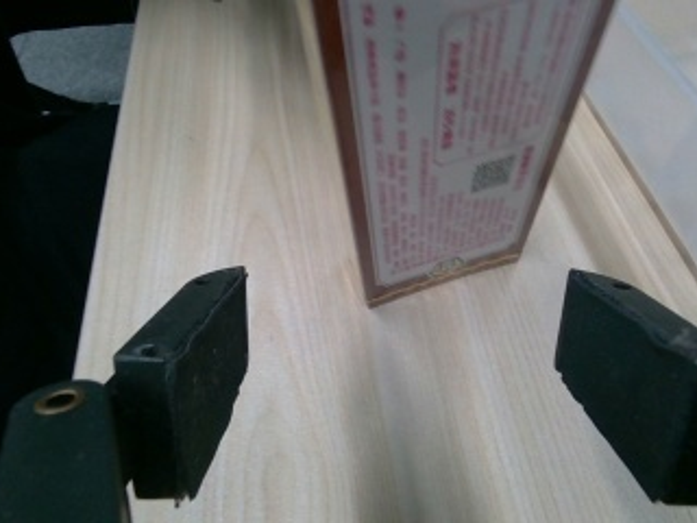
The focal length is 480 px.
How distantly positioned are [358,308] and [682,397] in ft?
0.380

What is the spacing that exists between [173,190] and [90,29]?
165.6 centimetres

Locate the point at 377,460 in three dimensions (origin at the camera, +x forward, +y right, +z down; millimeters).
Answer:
(144, 9, 61)

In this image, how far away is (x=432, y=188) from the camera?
0.128 metres

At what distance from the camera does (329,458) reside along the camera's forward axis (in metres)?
0.146

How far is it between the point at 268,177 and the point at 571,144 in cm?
13.1

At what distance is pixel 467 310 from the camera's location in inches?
6.55

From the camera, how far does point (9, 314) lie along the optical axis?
0.258 m

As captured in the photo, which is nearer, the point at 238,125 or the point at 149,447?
the point at 149,447

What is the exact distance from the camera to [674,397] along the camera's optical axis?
0.215 ft

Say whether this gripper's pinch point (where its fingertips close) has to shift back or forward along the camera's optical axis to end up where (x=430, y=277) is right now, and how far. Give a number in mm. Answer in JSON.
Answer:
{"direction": "forward", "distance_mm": 54}

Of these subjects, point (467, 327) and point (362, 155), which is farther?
point (467, 327)

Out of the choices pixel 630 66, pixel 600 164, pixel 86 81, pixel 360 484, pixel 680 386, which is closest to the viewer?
pixel 680 386

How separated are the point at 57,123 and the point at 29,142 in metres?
0.026

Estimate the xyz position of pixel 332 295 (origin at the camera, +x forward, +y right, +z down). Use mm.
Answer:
(175, -6, 12)

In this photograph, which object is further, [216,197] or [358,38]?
[216,197]

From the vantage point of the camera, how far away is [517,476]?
137 mm

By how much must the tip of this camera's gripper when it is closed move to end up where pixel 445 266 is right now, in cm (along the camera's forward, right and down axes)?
(5.1, 2.3, -0.5)

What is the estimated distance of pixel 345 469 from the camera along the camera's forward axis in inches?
5.66

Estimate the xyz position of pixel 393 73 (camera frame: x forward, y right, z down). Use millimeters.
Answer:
(96, 9, -38)

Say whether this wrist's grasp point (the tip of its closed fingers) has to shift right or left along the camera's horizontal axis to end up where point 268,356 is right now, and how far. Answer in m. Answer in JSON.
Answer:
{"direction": "left", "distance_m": 0.038}

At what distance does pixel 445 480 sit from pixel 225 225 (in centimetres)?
12.8

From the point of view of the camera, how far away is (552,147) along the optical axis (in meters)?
0.127

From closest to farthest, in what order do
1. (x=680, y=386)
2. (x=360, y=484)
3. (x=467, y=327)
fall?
(x=680, y=386)
(x=360, y=484)
(x=467, y=327)

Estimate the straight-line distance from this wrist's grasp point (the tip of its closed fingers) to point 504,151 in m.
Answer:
0.048

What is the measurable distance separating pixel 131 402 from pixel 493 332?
0.412 feet

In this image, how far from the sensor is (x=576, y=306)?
0.090m
